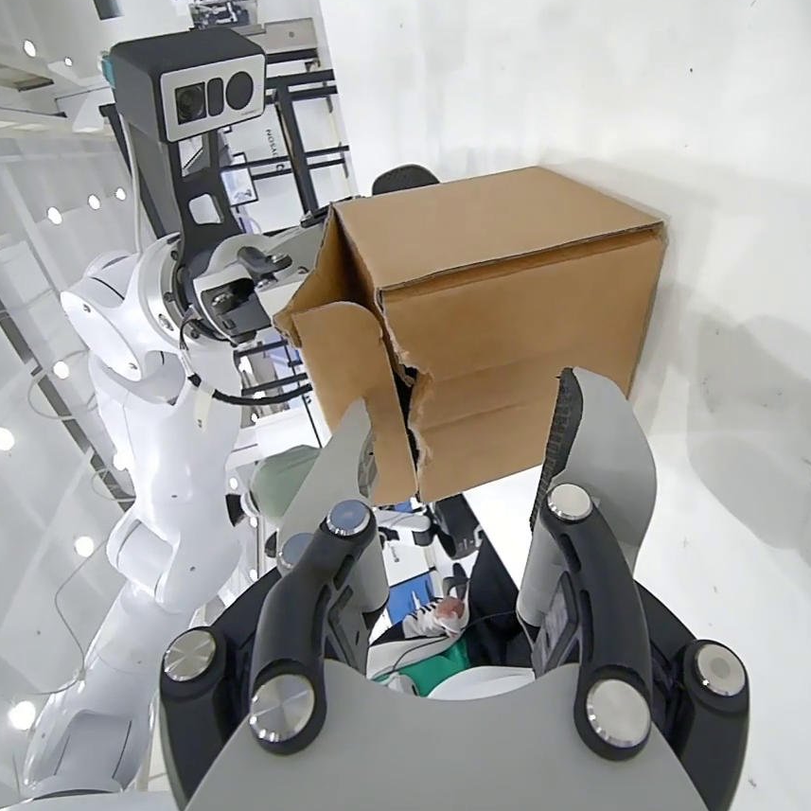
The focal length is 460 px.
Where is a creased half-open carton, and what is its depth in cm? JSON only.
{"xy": [455, 297], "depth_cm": 11.3}
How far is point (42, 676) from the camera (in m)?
3.749
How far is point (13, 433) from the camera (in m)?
3.977
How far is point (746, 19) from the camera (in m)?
0.083
